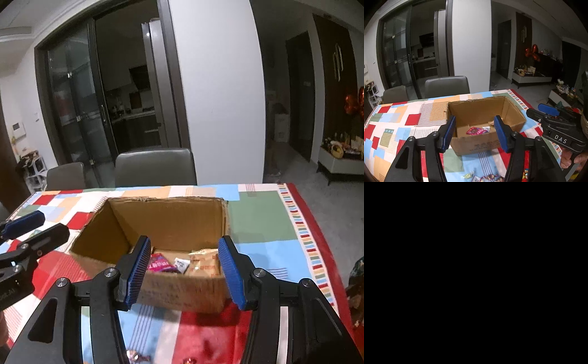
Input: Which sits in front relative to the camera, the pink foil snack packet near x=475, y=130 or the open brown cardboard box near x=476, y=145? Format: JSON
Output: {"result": "open brown cardboard box"}
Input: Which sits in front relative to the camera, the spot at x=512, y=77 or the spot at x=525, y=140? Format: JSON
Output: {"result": "spot at x=525, y=140"}
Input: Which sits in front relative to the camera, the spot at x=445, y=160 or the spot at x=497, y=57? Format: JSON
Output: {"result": "spot at x=445, y=160"}
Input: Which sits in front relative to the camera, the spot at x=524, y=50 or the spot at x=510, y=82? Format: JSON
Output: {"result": "spot at x=524, y=50"}
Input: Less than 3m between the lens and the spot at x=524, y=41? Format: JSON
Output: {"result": true}
